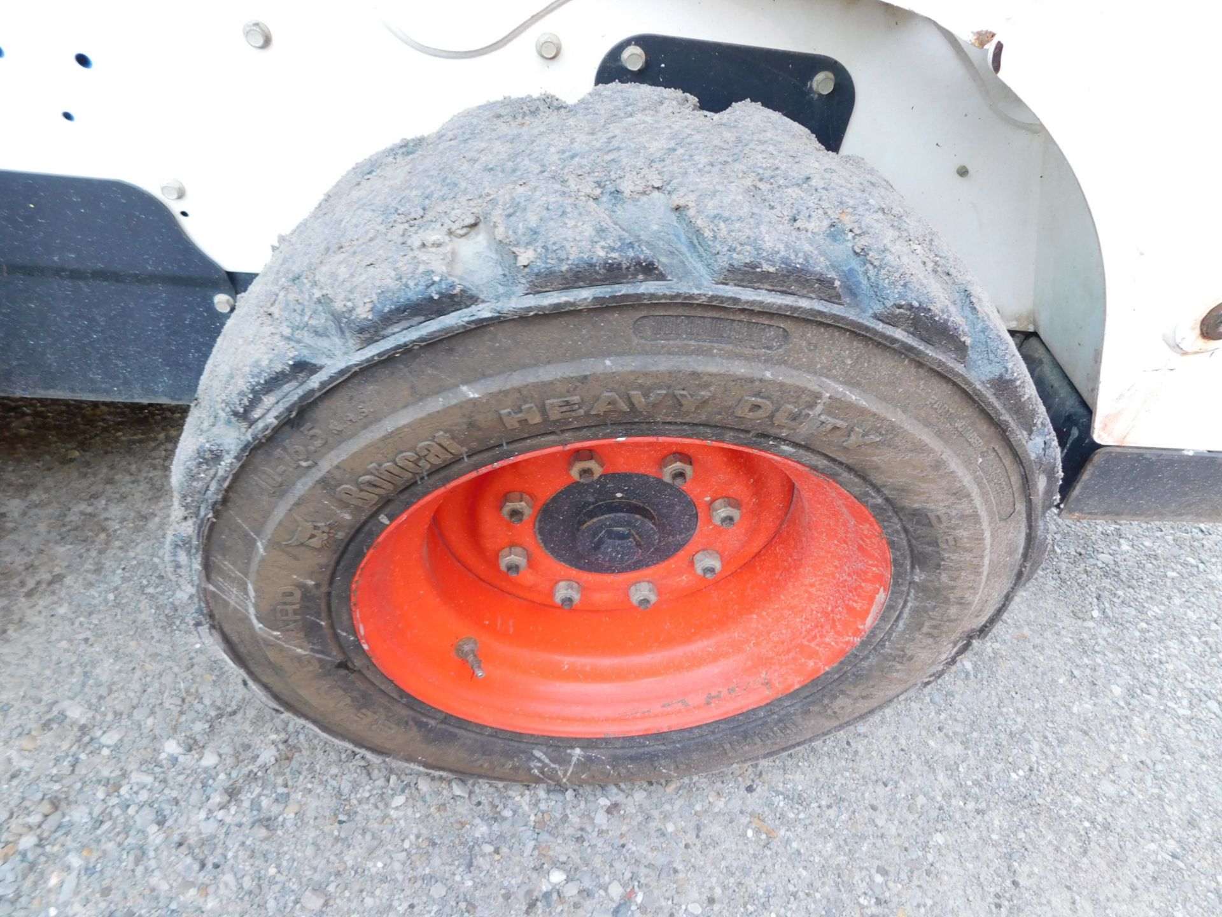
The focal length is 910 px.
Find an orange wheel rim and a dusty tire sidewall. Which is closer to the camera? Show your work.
Orange wheel rim: at (604, 632), depth: about 94.8 cm
Dusty tire sidewall: at (568, 389), depth: about 60.0 cm
Comparison: 60.0 < 94.8
Answer: dusty tire sidewall
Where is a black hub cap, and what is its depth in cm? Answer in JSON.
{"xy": [616, 523], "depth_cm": 83.7}
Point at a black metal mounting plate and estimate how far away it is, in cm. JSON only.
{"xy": [741, 78], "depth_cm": 73.1}
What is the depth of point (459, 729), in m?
0.838
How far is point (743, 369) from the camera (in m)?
0.602
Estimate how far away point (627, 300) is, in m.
0.570
